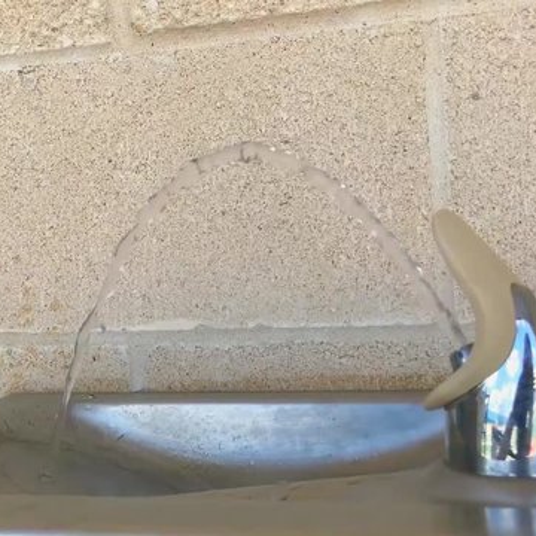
depth of the beige fountain lever (millimeters): 666
pixel (149, 374) / the beige fountain lever at (484, 301) distance (millimeters): 254
est. distance pixel (295, 340) to pixel (514, 228) (millimeters): 126
pixel (149, 374) distance from viewpoint (millimeters): 876
distance from camera to pixel (514, 228) (millimeters): 809
camera range to pixel (295, 340) (millimeters): 846
depth at pixel (273, 432) (millimeters): 807
